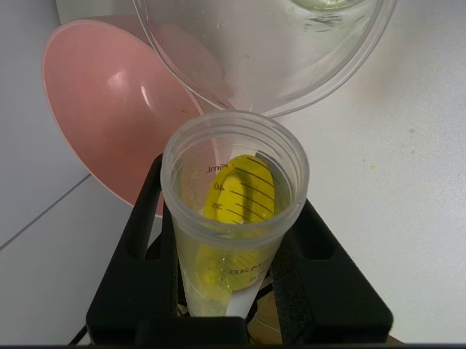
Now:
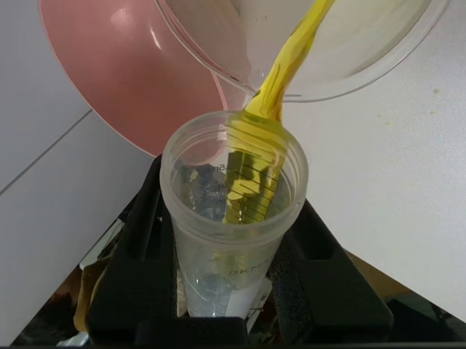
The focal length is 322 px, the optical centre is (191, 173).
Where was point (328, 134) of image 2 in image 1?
[317, 183]
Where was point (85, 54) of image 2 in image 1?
[81, 115]
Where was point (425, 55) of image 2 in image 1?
[395, 98]
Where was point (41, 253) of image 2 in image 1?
[20, 334]
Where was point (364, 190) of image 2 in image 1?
[361, 240]
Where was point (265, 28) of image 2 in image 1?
[248, 85]
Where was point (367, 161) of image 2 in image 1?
[360, 208]
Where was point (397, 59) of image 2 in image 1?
[371, 104]
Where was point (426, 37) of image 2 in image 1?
[393, 81]
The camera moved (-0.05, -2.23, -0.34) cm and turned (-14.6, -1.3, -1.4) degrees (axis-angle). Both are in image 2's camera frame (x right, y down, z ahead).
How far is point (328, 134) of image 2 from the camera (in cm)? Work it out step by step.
Same point in image 1: (317, 183)
Lens distortion: small
With the camera's turn undone = (317, 183) rotated by (14.6, 1.3, 1.4) degrees = (329, 103)
Shift in y = 103 - 134 = -31 px
Pixels from centre = 103 - 173 = -70 px
Depth = (focal length * move down - pixels from centre * move ahead) / shift = (322 * (-2.23) - (-70) * (-0.34)) / (-31) = (-718.06 - 23.8) / (-31) = -741.86 / (-31) = 23.9 cm
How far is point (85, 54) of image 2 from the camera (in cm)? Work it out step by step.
Same point in image 1: (81, 115)
Lens distortion: small
With the camera's turn undone = (81, 115) rotated by (14.6, 1.3, 1.4) degrees = (83, 22)
Shift in y = 22 - 54 = -32 px
Pixels from centre = 22 - 173 = -151 px
Depth = (focal length * move down - pixels from centre * move ahead) / shift = (322 * (-2.23) - (-151) * (-0.34)) / (-32) = (-718.06 - 51.34) / (-32) = -769.4 / (-32) = 24.0 cm
